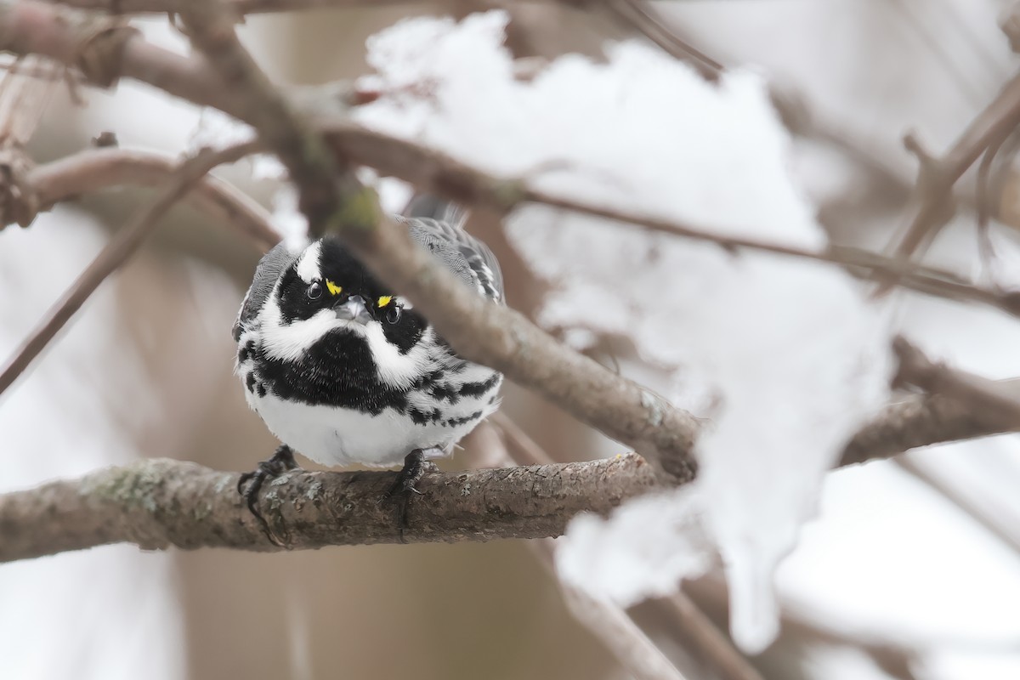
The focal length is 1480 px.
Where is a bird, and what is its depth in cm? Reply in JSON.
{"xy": [361, 357], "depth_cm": 29.1}
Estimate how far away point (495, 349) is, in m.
0.181
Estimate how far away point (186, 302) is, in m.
0.432
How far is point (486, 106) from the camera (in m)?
0.190
